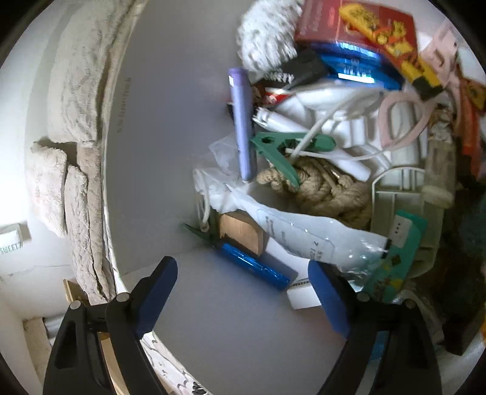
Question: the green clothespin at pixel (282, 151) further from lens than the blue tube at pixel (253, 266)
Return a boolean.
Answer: false

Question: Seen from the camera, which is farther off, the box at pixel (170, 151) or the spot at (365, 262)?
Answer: box at pixel (170, 151)

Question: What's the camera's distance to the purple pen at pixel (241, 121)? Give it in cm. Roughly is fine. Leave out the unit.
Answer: 10

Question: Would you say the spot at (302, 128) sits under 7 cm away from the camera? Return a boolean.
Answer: false

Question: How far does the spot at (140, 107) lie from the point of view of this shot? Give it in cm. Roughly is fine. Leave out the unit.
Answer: 8

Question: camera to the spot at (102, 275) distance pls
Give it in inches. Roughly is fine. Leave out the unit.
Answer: 24

